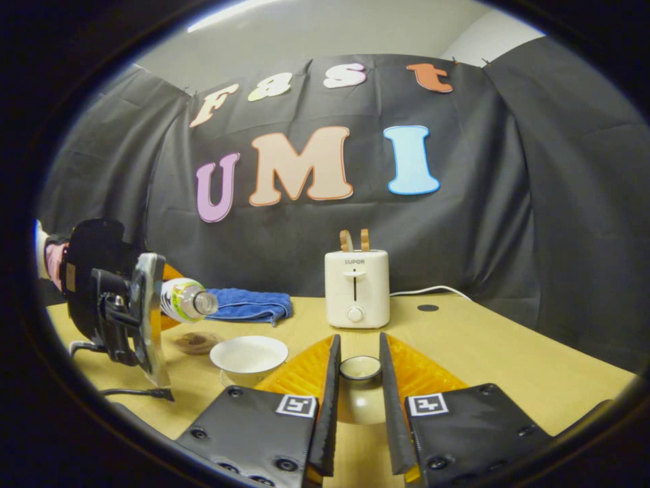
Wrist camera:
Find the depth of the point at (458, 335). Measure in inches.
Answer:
11.9
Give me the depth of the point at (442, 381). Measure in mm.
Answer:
70
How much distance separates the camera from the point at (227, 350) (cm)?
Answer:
20.4
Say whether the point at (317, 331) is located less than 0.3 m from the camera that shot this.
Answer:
no
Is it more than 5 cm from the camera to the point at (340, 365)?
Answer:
yes
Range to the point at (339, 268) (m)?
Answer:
0.411
